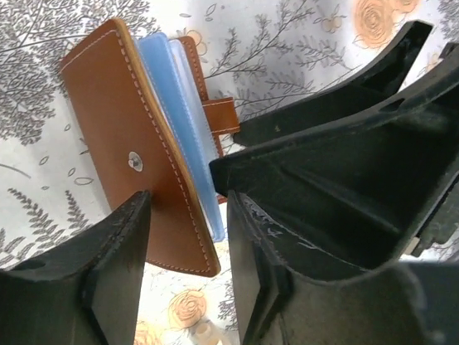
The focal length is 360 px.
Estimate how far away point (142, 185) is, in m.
0.156
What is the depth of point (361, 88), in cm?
19.9
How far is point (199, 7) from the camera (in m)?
0.216
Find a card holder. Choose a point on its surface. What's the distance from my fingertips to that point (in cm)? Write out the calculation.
Where the fingertips would meet: pixel (190, 200), depth ~ 14.9 cm
Card holder: pixel (133, 134), depth ~ 14.6 cm
Forward = object depth - fingertip depth = 14.6 - 14.9 = -0.3 cm
Right of the fingertips ~ -2.3 cm
Down from the fingertips ~ -2.7 cm
Distance = sqrt(forward**2 + right**2 + down**2) = sqrt((-0.3)**2 + (-2.3)**2 + (-2.7)**2) = 3.6 cm
